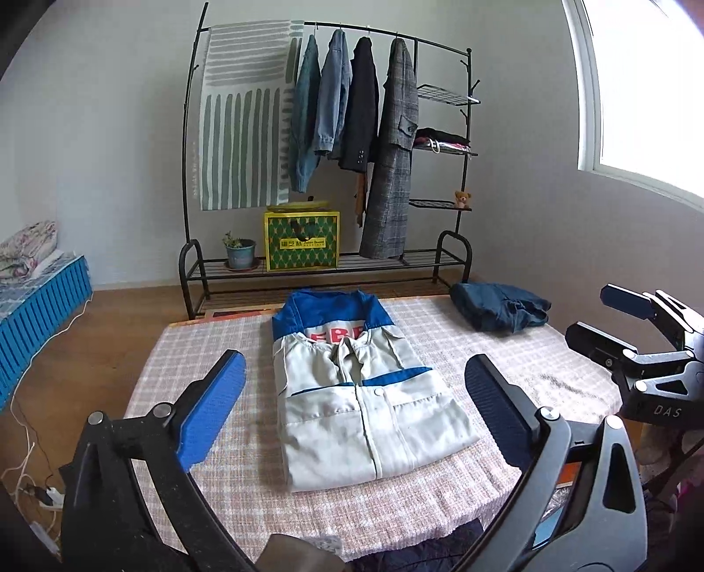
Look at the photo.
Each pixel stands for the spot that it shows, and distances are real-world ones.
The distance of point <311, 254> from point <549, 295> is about 1.31 m.
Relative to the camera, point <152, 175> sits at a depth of 1.21 m.
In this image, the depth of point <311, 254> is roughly 1.23 m.
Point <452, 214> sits 1.83 m from the camera.
